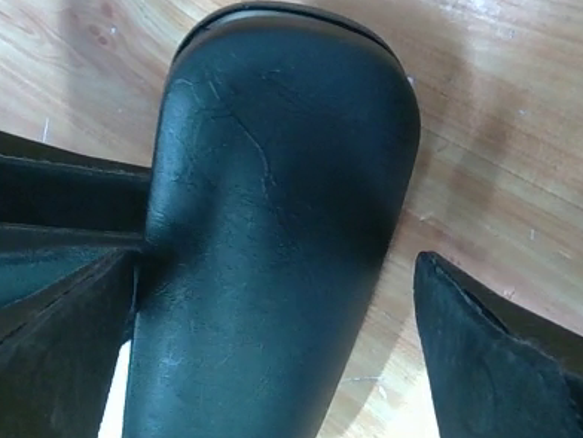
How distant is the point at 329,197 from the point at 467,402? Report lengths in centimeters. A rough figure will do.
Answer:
The straight-line distance between the point at 467,402 and the point at 329,197 is 5 cm.
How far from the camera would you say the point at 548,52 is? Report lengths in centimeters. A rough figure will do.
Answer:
The distance from the camera to the point at 548,52 is 13 cm.
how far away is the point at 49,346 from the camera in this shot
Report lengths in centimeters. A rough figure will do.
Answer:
From the lens, the point at 49,346 is about 10 cm away.
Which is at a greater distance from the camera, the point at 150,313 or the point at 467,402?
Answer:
As for the point at 150,313 and the point at 467,402, the farther away is the point at 150,313.
